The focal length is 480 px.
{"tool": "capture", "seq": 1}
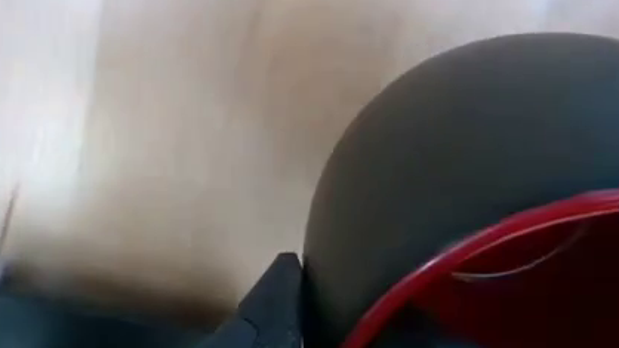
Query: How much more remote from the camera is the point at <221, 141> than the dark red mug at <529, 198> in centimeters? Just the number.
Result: 11.6
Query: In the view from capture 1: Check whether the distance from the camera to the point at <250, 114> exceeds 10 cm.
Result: Yes.
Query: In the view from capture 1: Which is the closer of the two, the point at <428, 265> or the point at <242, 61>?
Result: point at <428, 265>
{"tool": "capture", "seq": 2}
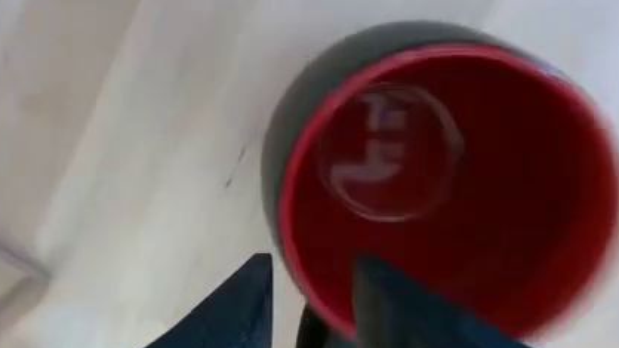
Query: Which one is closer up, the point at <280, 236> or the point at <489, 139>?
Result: point at <280, 236>
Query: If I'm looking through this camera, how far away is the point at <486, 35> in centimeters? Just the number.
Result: 23.0
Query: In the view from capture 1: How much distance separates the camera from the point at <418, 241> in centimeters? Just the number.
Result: 6.9
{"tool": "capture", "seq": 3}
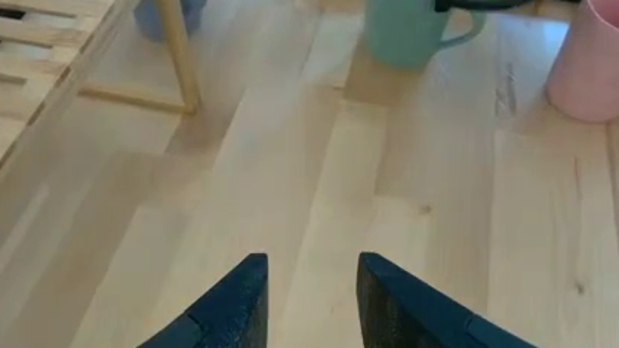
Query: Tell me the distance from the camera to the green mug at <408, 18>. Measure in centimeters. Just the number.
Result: 44.2
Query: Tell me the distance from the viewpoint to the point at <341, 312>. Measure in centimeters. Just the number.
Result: 35.1
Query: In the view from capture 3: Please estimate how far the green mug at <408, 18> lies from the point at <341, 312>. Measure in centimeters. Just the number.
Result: 26.4
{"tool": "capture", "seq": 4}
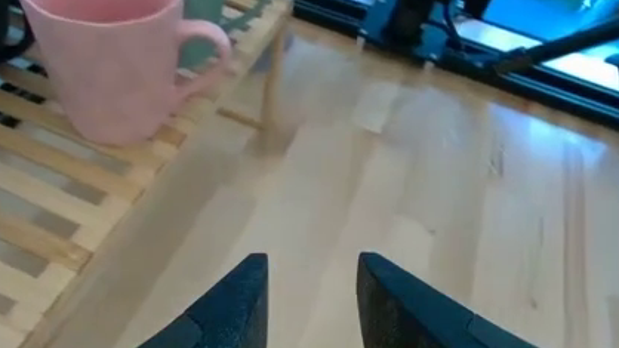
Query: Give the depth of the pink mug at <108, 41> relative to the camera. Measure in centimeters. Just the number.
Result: 24.1
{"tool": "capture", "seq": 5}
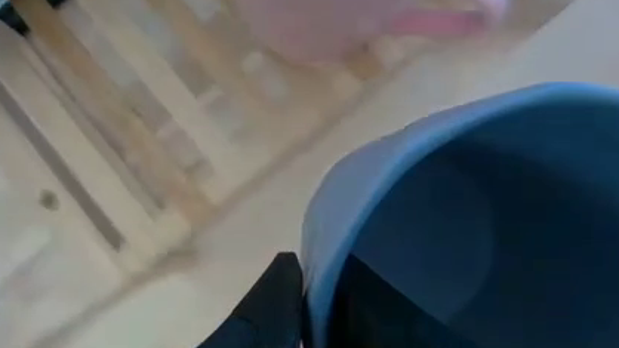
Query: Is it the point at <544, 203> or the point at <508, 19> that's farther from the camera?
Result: point at <508, 19>
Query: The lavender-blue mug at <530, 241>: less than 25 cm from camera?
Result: Yes.
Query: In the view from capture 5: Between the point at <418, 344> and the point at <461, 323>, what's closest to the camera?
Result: point at <418, 344>
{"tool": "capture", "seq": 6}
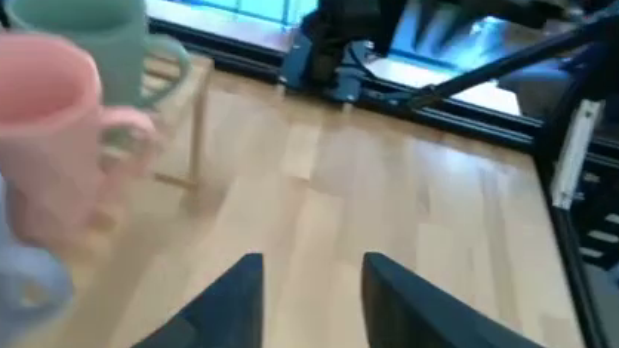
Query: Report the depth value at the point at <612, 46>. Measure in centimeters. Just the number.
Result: 65.7
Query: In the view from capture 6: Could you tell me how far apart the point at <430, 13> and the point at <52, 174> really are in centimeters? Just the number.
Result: 34.5
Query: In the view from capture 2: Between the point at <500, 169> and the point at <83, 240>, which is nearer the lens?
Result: point at <500, 169>
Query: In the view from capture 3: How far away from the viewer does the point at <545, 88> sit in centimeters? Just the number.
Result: 48.6
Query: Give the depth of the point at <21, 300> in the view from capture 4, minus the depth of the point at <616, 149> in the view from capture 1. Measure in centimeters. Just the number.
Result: 16.4
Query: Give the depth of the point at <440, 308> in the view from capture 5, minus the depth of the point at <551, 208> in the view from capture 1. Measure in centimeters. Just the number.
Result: 9.5
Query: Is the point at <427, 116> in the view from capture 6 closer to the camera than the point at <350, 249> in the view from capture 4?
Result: No.
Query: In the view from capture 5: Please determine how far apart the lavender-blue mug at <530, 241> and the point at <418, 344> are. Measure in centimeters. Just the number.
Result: 10.1
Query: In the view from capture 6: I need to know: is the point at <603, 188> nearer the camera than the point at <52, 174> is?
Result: No.
